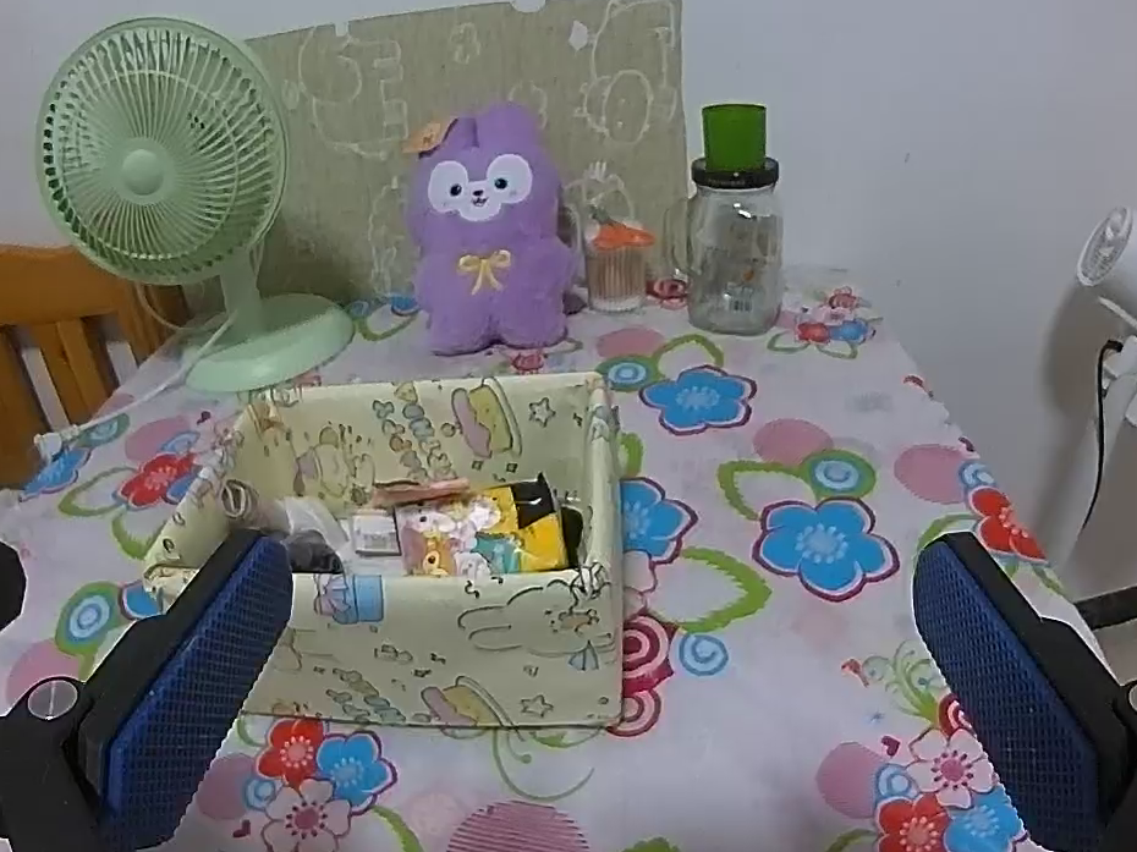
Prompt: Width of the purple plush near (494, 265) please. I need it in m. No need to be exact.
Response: 0.13 m.

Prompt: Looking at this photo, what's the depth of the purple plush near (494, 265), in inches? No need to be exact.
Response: 24 in.

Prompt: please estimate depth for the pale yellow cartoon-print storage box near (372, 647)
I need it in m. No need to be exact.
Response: 0.26 m.

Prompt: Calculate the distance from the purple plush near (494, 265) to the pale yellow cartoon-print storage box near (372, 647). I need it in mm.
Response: 387 mm.

